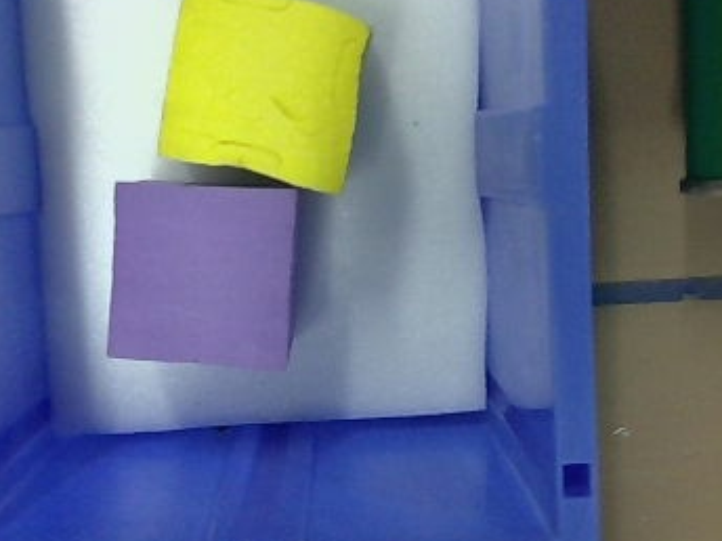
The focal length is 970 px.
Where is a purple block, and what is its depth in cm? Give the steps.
Location: (200, 292)
Edges: (114, 271), (292, 279)
Size in the image = √((292 - 114)² + (279 - 271)²) = 178 px
True size ≈ 5.8 cm
Distance from the camera = focal length · true size / size in the image = 970 · 5.8 / 178 = 31.6 cm
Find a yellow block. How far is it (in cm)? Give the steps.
Location: (265, 66)
Edges: (173, 66), (356, 103)
Size in the image = √((356 - 173)² + (103 - 66)²) = 187 px
True size ≈ 5.9 cm
Distance from the camera = focal length · true size / size in the image = 970 · 5.9 / 187 = 30.6 cm
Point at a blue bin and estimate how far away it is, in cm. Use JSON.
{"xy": [19, 512], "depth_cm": 31.6}
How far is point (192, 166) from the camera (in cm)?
36.2
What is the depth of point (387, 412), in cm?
37.8
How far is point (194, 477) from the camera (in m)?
0.342
